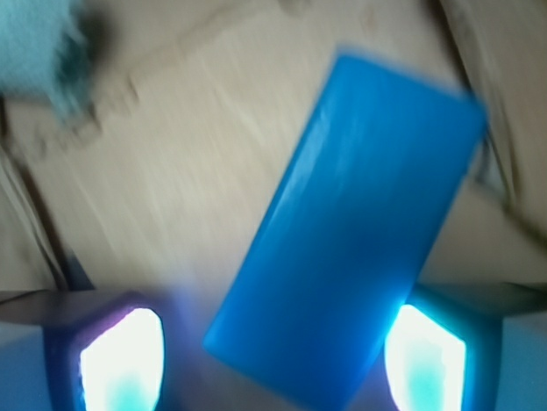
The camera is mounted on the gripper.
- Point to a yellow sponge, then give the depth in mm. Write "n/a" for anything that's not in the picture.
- n/a
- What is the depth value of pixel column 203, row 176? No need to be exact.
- 66mm
